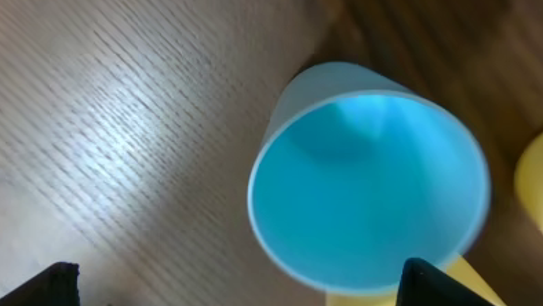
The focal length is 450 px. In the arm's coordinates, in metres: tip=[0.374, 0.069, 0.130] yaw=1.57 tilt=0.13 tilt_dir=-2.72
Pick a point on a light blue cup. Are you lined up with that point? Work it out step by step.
Light blue cup: pixel (368, 188)
Where the gripper would land: (243, 102)
Error right in the picture ≈ 0.059 m
Error up in the picture ≈ -0.029 m
Picture right, in the arm's axes = (cos(yaw), sin(yaw)) = (cos(1.57), sin(1.57)) = (0.001, 1.000)
Picture up, in the arm's axes = (-sin(yaw), cos(yaw)) = (-1.000, 0.001)
Move = error right × picture right + error up × picture up = 0.059 × (0.001, 1.000) + (-0.029) × (-1.000, 0.001) = (0.029, 0.059) m
Goal = tip + move = (0.374, 0.069) + (0.029, 0.059) = (0.403, 0.128) m
Length of the move = √(0.029² + 0.059²) = 0.066 m
Lined up (within 0.02 m)? 0.066 ≥ 0.02, so no
